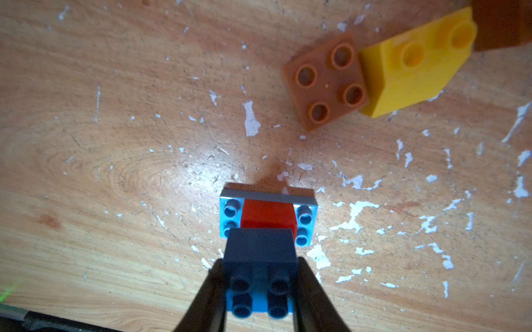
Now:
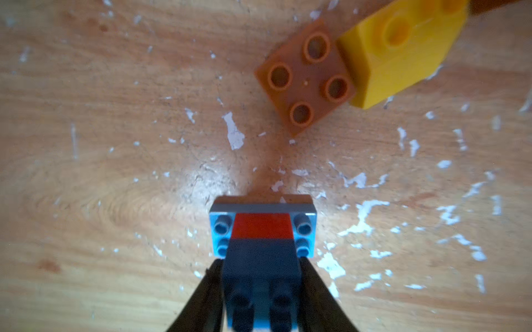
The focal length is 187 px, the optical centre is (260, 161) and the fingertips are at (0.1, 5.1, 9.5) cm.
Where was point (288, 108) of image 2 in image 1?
[309, 105]
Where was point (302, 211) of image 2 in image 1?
[305, 204]
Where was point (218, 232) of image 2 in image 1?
[227, 215]
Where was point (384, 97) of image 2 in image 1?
[390, 110]
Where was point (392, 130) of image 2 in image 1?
[392, 141]
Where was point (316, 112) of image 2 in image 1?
[331, 113]
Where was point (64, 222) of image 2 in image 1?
[73, 180]
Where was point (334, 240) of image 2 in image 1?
[325, 233]
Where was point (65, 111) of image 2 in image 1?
[94, 73]
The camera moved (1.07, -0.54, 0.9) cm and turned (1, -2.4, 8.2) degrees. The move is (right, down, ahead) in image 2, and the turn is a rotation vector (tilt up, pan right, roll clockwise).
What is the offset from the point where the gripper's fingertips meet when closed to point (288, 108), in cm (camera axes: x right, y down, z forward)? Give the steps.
Same point in image 1: (309, 105)
Lens distortion: small
With the camera's turn undone = (309, 105) rotated by (-1, 2.4, -8.2) degrees = (309, 101)
Shift in x = 309 − 288 = 21 px
Pixels from centre = 309 − 260 = 49 px
Depth = (focal length × move right − pixels from centre × move ahead) / shift = (187 × 1.07 − 49 × 0.9) / 21 = (200.09 − 44.1) / 21 = 155.99 / 21 = 7.4 cm
Right of the camera = (x − centre x) × depth / focal length = (288 − 260) × 7.4 / 187 = 1.1 cm
Down from the camera = (y − centre y) × depth / focal length = (108 − 161) × 7.4 / 187 = -2.1 cm
From the fingertips = (right, down, depth) − fingertips = (1.1, -2.1, 7.4) − (0.1, 5.1, 9.5) = (1.0, -7.2, -2.1) cm
Between the fingers? no
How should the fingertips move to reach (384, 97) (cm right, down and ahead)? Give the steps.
Same point in image 1: (390, 110)
Lens distortion: small
With the camera's turn undone = (390, 110) rotated by (-1, 2.4, -8.2) degrees = (392, 93)
Shift in x = 392 − 384 = 8 px, too small to triangulate
Depth by eye ≈ 8.1 cm
Right of the camera ≈ 5.4 cm
Down from the camera ≈ -2.6 cm
From the fingertips = (right, down, depth) − fingertips = (5.4, -2.6, 8.1) − (0.1, 5.1, 9.5) = (5.3, -7.7, -1.4) cm
Between the fingers? no
